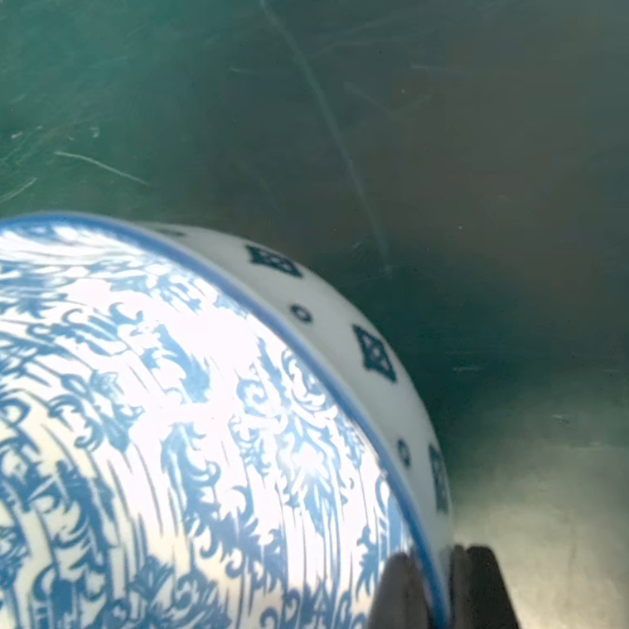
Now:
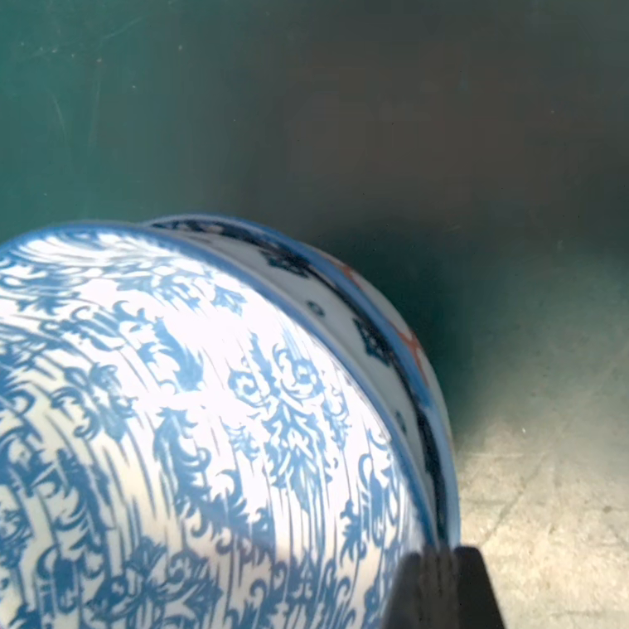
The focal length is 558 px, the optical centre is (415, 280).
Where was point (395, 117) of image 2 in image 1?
hidden
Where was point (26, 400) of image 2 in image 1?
moved
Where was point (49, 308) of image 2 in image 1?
moved
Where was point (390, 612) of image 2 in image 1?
on the gripper
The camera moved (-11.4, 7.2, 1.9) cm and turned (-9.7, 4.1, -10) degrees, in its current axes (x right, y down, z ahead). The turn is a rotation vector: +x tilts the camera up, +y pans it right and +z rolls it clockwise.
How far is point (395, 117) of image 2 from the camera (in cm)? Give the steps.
In image 1: hidden, so can't triangulate
Depth ≈ 16.5 cm
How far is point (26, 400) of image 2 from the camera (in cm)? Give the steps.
In image 1: it moved, so can't triangulate
Depth ≈ 13.6 cm
